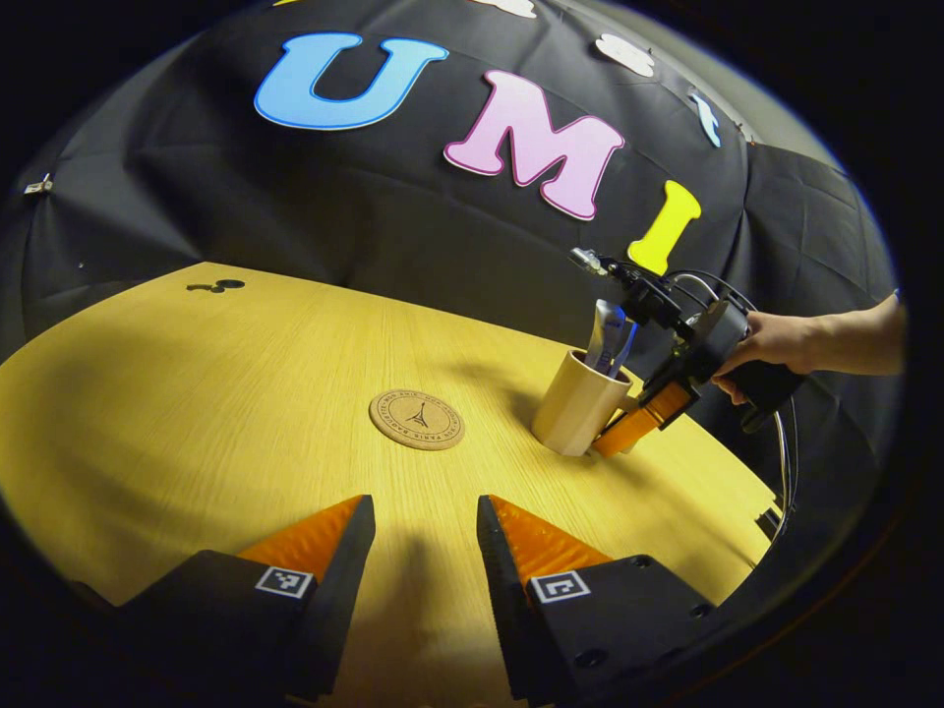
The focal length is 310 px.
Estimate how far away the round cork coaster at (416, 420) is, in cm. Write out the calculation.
Real span ≈ 9.3 cm
Edge pixels: (370, 404), (463, 435)
Span in the image = sqrt((463 - 370)^2 + (435 - 404)^2) = 98 px
Depth = focal length * real span / span in the image = 310 * 9.3 / 98 = 29.4 cm
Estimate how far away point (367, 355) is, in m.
0.390
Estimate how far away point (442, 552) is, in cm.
16.0
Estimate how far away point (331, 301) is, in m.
0.533
